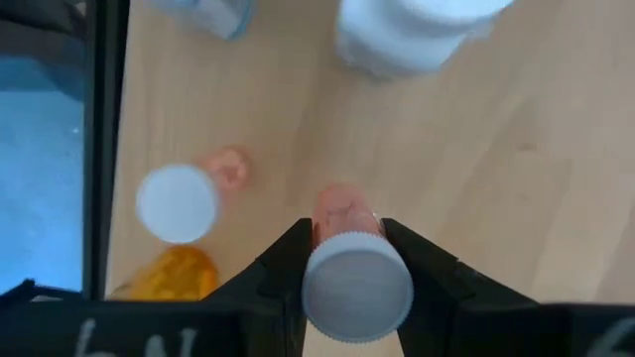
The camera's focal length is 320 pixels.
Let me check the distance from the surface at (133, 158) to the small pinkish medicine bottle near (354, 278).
140 mm
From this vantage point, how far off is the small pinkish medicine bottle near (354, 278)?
73 mm
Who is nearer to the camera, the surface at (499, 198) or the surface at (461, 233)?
The surface at (461, 233)
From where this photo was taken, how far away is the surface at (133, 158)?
163 mm
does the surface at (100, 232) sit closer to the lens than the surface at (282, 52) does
Nope
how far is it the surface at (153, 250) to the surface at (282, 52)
124 mm
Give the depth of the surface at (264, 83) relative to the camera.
156 mm
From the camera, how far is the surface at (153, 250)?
173 mm
